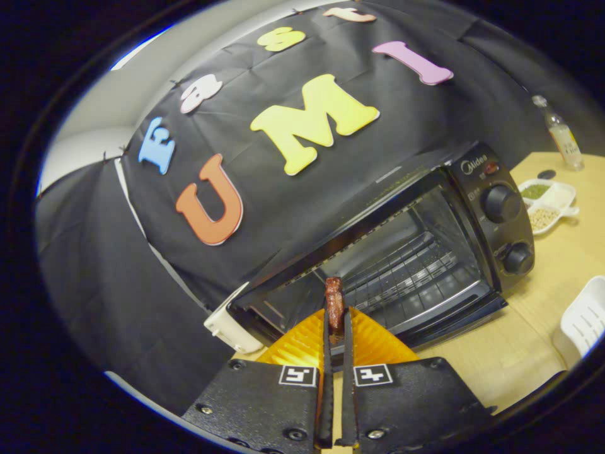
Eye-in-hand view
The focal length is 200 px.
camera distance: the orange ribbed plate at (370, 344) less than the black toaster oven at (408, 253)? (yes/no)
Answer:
Yes
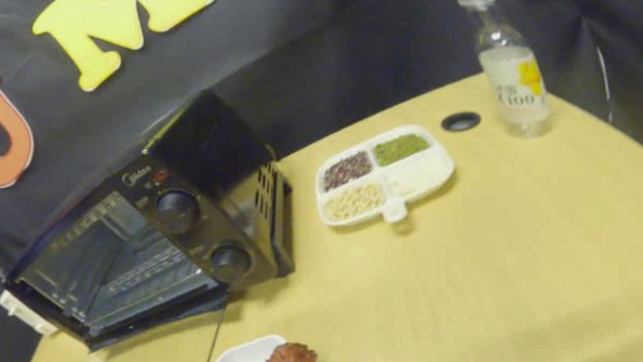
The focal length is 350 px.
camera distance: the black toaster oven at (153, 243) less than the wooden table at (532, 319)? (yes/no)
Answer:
No
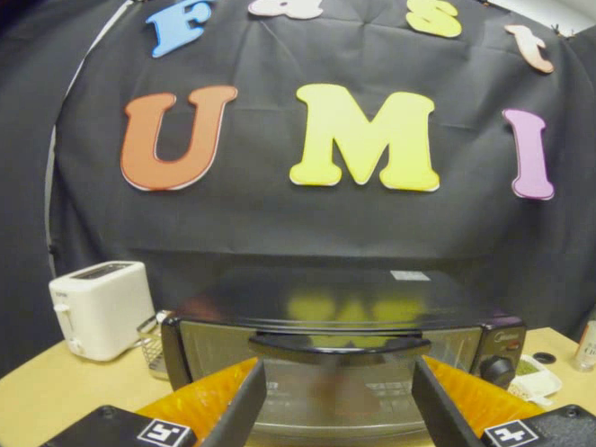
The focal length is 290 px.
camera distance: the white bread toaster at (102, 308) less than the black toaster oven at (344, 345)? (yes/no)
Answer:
No
